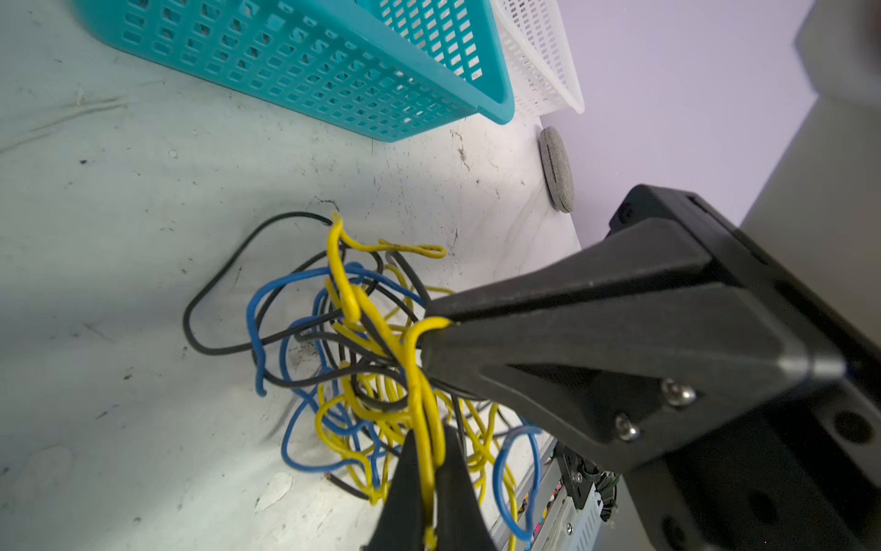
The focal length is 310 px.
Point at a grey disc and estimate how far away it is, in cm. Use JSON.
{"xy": [555, 161], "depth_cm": 55.5}
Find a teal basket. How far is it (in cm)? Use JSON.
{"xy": [432, 67], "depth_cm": 16.2}
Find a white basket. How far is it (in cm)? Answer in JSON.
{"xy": [527, 19], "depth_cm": 50.0}
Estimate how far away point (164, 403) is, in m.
0.135
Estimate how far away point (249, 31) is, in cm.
14.0
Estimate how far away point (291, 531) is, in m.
0.157
